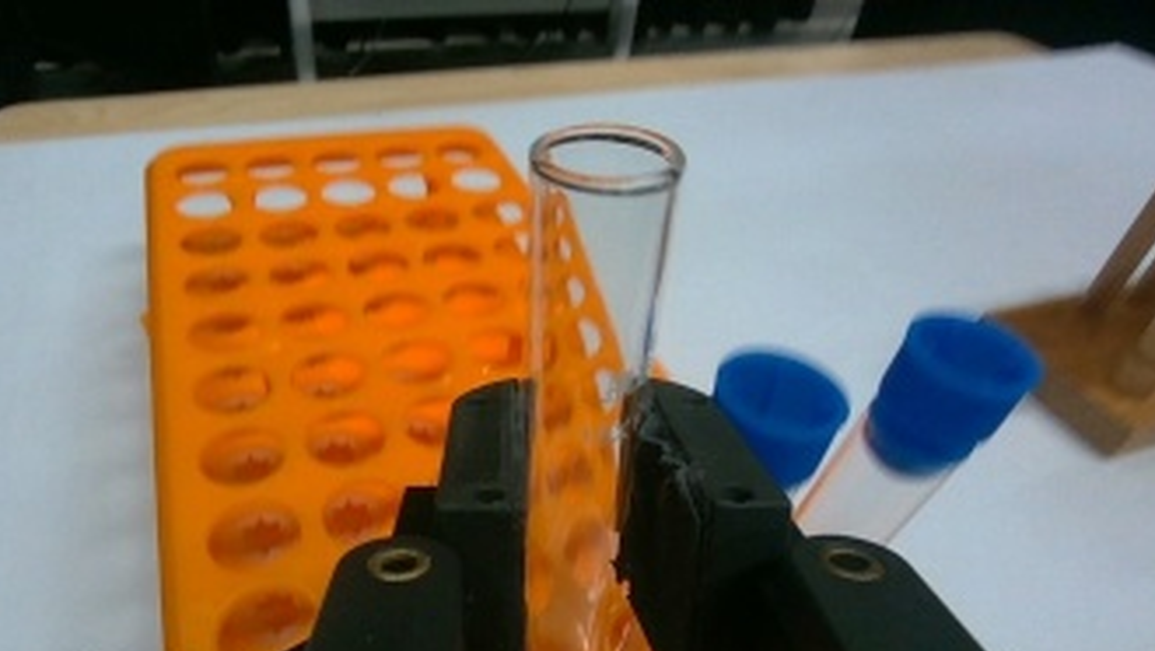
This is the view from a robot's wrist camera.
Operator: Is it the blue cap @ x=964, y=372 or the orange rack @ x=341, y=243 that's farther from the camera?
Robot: the orange rack
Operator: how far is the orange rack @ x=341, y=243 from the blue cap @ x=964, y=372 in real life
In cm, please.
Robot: ~18.1 cm
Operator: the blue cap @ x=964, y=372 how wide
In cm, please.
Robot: ~1.5 cm
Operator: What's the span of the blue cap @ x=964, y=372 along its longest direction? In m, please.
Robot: ~0.022 m
